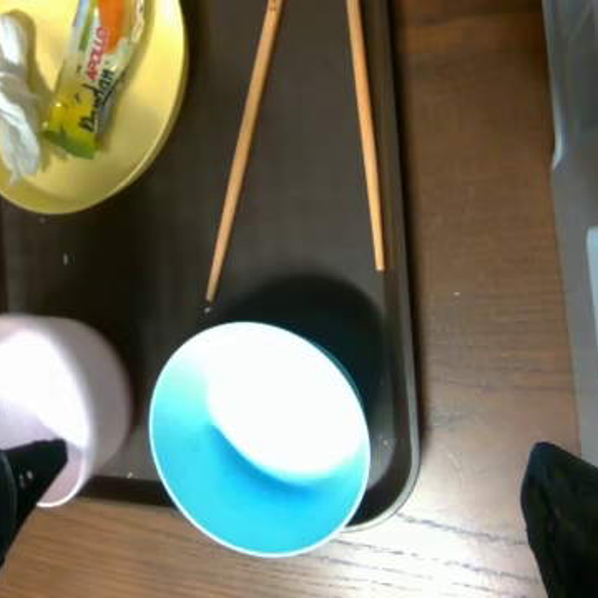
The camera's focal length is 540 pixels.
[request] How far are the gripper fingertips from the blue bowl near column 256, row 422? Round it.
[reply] 22 cm
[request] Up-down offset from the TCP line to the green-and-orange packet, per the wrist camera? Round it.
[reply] up 6 cm
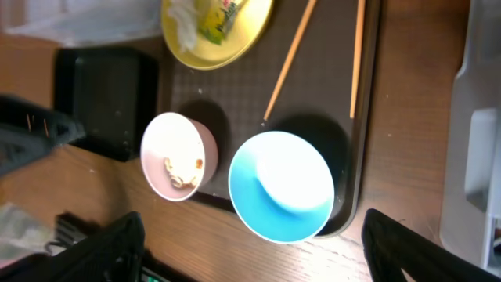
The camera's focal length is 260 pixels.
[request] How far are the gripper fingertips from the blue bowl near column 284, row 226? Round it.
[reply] 21 cm
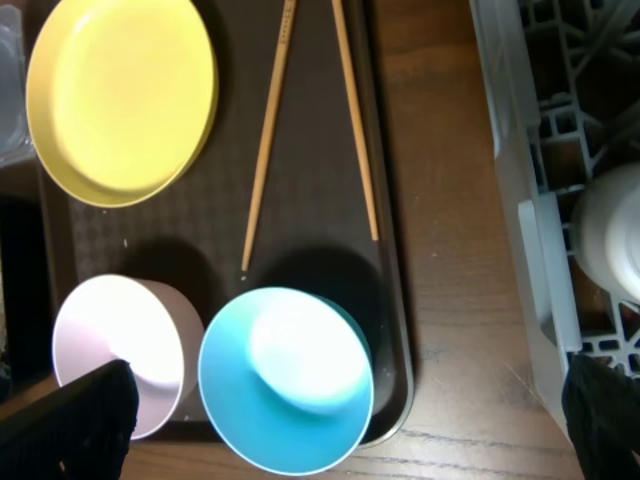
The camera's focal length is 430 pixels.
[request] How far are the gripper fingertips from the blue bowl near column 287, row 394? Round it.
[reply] 24 cm
